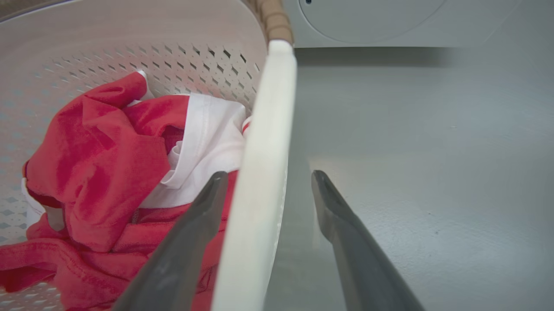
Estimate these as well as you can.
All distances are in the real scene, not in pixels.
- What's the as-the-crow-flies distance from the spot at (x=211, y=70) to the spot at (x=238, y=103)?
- around 0.035 m
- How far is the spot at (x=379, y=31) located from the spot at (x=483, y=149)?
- around 0.188 m
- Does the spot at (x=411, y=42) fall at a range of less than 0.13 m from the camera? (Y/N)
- N
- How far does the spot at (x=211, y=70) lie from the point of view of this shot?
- around 0.182 m
